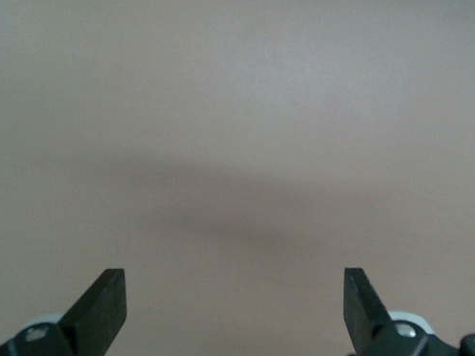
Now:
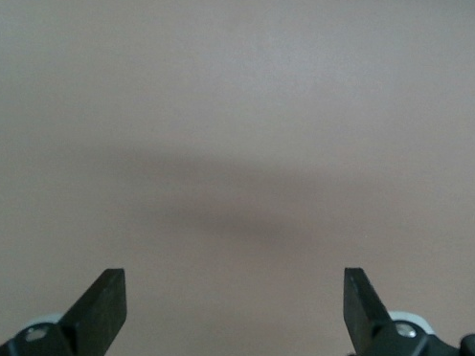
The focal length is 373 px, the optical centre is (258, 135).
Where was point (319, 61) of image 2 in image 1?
[331, 71]
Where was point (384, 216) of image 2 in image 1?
[392, 224]
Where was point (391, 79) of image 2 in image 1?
[401, 90]
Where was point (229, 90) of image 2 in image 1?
[243, 97]
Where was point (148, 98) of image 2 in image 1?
[165, 103]
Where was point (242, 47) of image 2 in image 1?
[257, 56]
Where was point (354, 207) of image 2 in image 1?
[363, 213]
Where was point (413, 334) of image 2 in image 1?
on the gripper
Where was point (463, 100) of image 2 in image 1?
[471, 111]
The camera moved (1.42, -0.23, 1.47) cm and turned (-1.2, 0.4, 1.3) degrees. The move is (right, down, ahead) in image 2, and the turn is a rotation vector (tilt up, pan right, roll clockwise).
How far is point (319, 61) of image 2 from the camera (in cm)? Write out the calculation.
Same point in image 1: (331, 71)
Lens distortion: small
With the camera's turn undone = (331, 71) rotated by (1.2, -0.4, -1.3) degrees = (327, 61)
Parallax in x = 327 − 319 = 8 px, too small to triangulate
Depth by eye ≈ 51.2 cm
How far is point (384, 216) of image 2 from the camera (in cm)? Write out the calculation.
Same point in image 1: (392, 224)
Lens distortion: small
With the camera's turn undone = (392, 224) rotated by (1.2, -0.4, -1.3) degrees = (390, 213)
Parallax in x = 390 − 384 = 6 px, too small to triangulate
Depth by eye ≈ 52.7 cm
